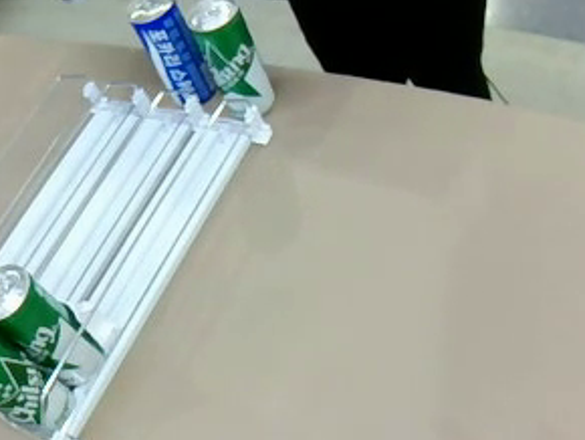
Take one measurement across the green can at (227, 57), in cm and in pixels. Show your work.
Real size ≈ 5.0 cm
Edge pixels: (210, 66), (255, 45)
Apparent size = √((255 − 210)² + (66 − 45)²) = 50 px
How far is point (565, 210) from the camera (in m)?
0.57
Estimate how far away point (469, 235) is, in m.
0.60
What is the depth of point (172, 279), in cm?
69.1
